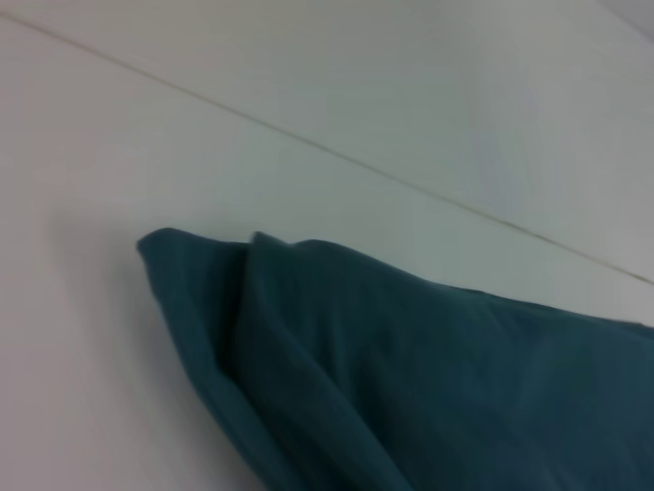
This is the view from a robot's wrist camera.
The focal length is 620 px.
what is distance of the surface at <309, 247> to the camera
Answer in centimetres. Use a full sentence. -> In camera coordinates, the surface at <309, 247> has a depth of 25.8cm.
Looking at this photo, what's the depth of the surface at <363, 43> in centimetres? Use a full sentence. -> The camera sees the surface at <363, 43> at a depth of 42.9cm.
Give me the depth of the surface at <291, 141>. Answer in centimetres. Use a full sentence. -> The surface at <291, 141> has a depth from the camera of 32.1cm.
Order the surface at <338, 161> and the surface at <68, 291> by distance to the camera: which is closest? Use a full sentence. -> Of the surface at <338, 161> and the surface at <68, 291>, the one in front from the camera's view is the surface at <68, 291>.
which is nearer, the surface at <184, 319> or the surface at <584, 239>
Use a full sentence. -> Looking at the surface at <184, 319> and the surface at <584, 239>, the camera sits closer to the surface at <184, 319>.
Say how far the surface at <291, 141> is from the surface at <68, 291>. Answer in centimetres. Use a full sentence. -> The direct distance between the surface at <291, 141> and the surface at <68, 291> works out to 15.0cm.
how far the surface at <584, 239> from the surface at <309, 247>
Answer in centimetres. Use a full sentence. -> The surface at <584, 239> and the surface at <309, 247> are 26.9cm apart.
